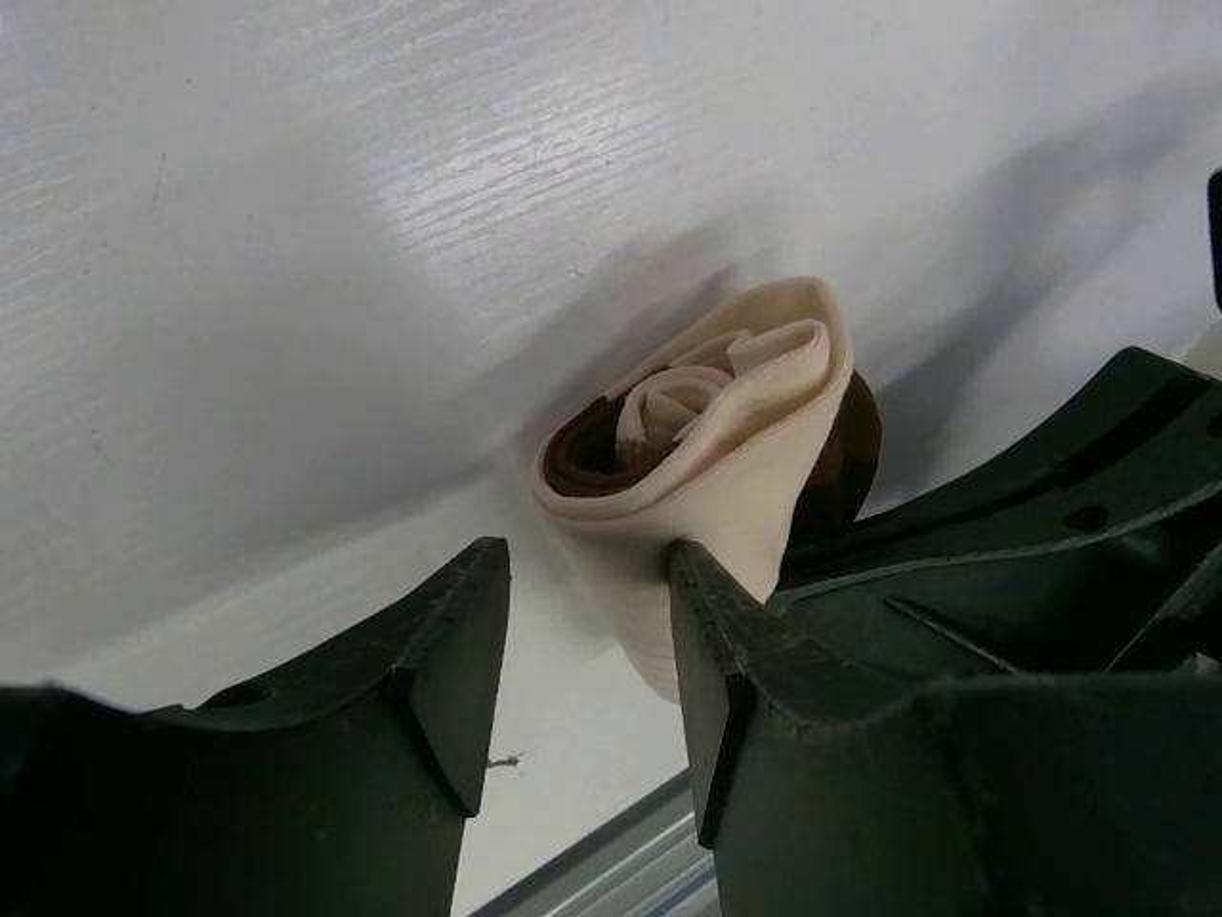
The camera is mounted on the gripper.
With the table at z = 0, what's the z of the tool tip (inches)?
~1.2 inches

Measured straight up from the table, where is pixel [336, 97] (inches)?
~0.0 inches

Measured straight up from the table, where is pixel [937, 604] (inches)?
~2.3 inches

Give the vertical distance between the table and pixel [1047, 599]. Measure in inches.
~2.8 inches

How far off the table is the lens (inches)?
~5.1 inches

